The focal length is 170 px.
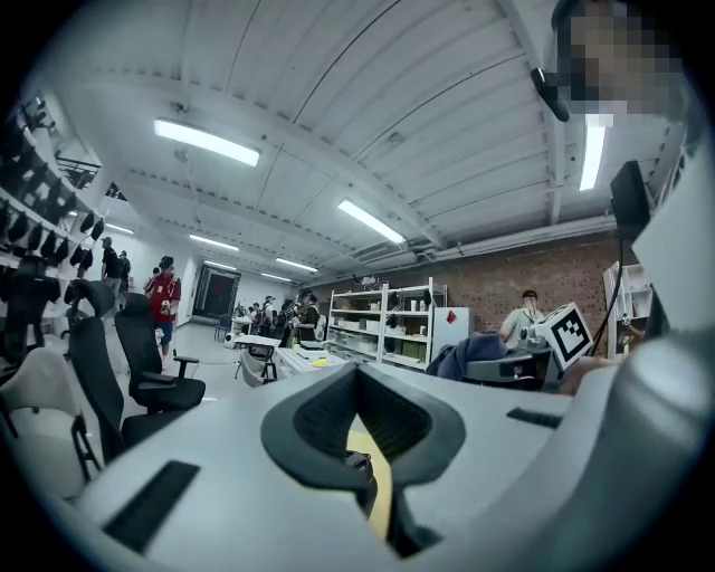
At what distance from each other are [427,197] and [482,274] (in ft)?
5.449

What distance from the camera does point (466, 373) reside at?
191 mm

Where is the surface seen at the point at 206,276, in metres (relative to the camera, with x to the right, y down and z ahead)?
(-4.694, -0.174, 4.308)

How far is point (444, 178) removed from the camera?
5.703ft

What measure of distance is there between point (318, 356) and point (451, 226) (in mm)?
2874

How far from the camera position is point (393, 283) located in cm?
403.8

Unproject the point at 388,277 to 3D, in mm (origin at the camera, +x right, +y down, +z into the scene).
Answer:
(823, -113, 4218)

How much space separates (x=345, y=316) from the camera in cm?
472.8

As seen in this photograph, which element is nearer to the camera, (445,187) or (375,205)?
(445,187)

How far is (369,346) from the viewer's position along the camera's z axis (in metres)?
3.465

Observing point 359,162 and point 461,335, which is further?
point 461,335

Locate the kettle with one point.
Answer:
[360,467]

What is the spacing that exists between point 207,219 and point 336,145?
3.572 meters

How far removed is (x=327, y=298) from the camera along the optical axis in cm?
575.3

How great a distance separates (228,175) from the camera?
1878 millimetres

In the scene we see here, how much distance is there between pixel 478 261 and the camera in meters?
2.632

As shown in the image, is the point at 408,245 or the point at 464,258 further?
the point at 408,245

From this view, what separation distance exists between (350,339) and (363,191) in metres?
3.052
